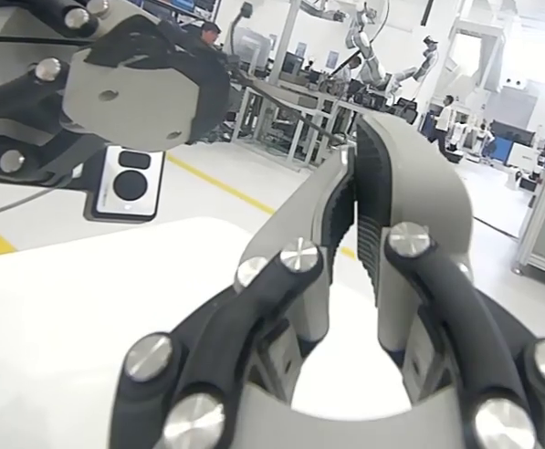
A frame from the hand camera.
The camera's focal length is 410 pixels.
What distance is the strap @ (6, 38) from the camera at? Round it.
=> 15 cm
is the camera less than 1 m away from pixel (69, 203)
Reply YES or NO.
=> NO
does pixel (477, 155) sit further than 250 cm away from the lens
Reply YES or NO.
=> YES
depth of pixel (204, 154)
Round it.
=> 372 cm
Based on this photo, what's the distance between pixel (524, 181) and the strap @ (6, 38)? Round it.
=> 653 cm
